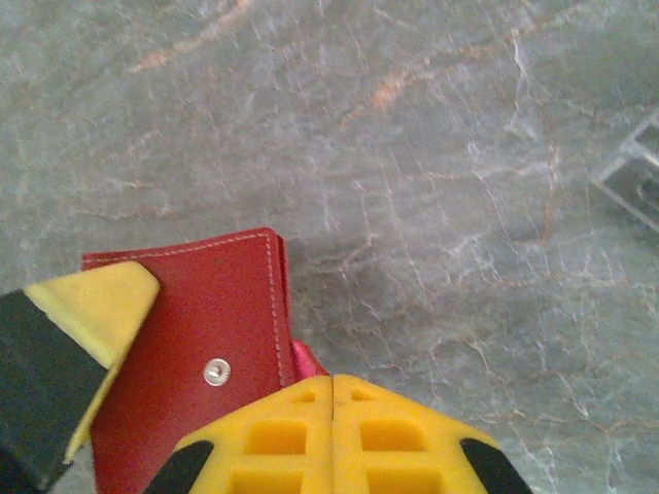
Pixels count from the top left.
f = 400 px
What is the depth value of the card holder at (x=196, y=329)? The depth is 134 mm.
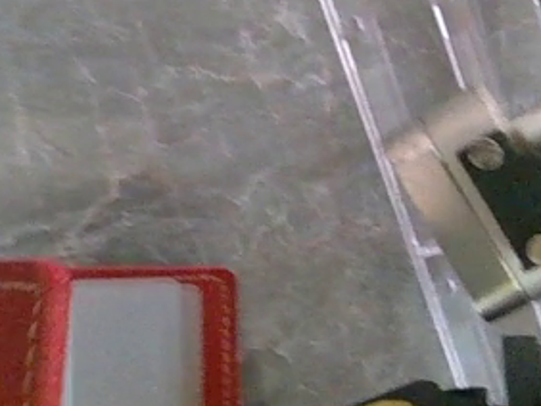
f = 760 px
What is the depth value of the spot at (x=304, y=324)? The depth is 226 mm.
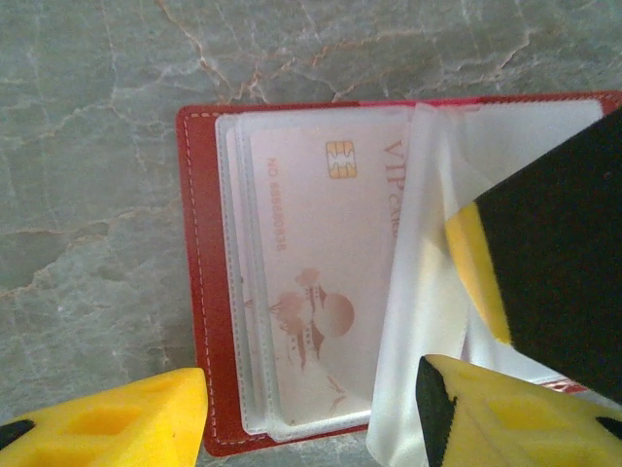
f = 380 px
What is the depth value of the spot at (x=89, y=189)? The depth is 115 mm.
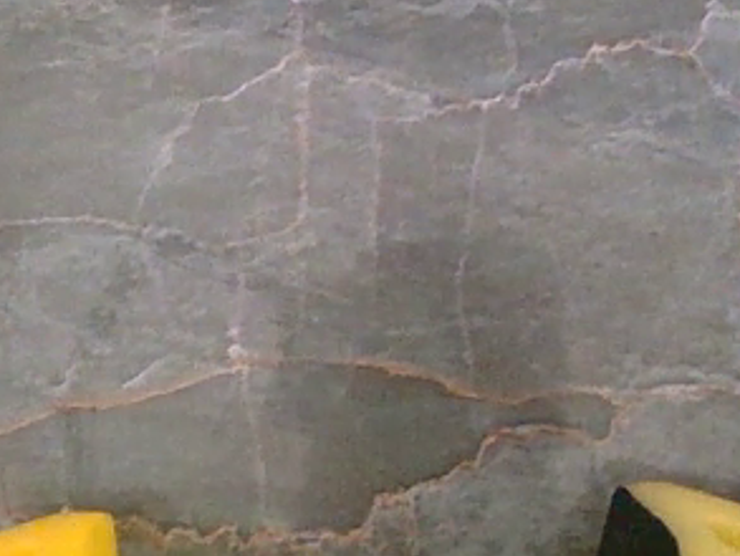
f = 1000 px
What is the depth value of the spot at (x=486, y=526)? The depth is 98 mm.
